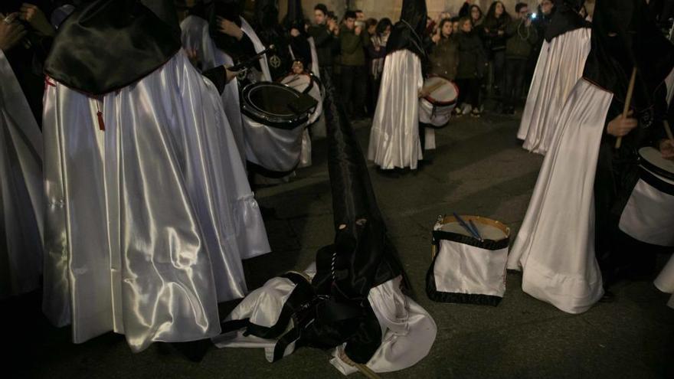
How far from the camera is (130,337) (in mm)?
2723

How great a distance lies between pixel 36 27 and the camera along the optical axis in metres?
3.24

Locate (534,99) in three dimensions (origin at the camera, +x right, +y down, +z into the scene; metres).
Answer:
(3.14, -1.42, 7.76)

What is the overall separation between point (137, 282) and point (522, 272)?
267cm

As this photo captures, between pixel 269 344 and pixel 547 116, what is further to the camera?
pixel 547 116

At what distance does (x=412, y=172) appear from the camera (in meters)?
6.48

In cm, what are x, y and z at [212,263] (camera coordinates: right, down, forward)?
(-79, 47, 309)

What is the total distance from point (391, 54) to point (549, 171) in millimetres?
3224

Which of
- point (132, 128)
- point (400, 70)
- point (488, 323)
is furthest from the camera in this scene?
point (400, 70)

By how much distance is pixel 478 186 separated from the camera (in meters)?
5.99

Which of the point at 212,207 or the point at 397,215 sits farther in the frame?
the point at 397,215

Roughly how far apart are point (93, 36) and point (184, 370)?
1875 millimetres

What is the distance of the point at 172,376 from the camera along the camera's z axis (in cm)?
276

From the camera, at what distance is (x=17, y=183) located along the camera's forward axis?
11.0ft

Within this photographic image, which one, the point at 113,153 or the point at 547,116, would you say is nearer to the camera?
the point at 113,153

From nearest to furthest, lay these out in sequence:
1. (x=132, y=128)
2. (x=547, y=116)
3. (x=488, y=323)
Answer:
(x=132, y=128)
(x=488, y=323)
(x=547, y=116)

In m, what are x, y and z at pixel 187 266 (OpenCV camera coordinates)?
(-0.84, 0.44, 2.76)

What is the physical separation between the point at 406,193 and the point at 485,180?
3.92ft

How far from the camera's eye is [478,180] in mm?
6230

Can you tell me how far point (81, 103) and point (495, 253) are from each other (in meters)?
2.69

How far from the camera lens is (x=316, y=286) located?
2969 mm

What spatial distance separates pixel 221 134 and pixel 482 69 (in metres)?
8.45

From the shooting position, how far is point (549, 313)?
11.0 feet
